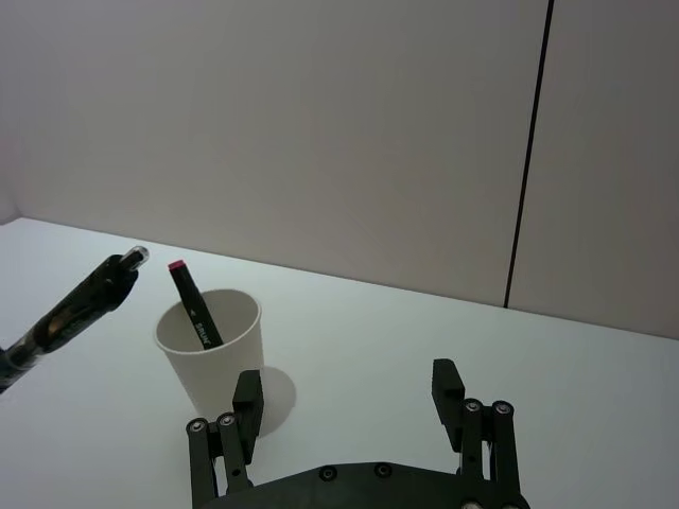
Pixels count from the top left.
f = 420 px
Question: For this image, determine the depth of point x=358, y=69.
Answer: 0.439 m.

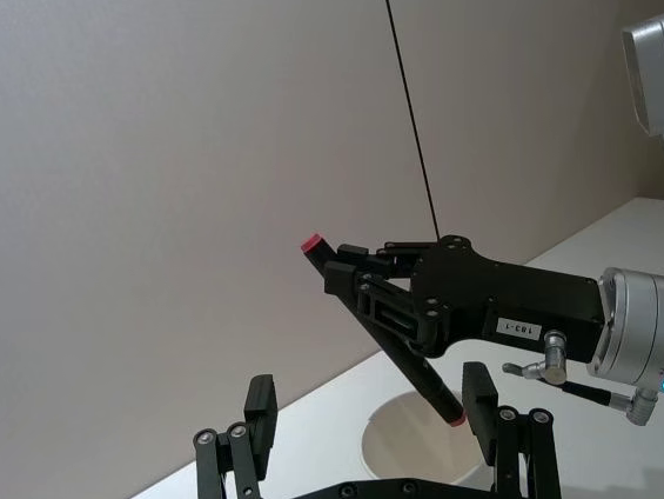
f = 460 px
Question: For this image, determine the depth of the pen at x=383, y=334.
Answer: 0.268 m.

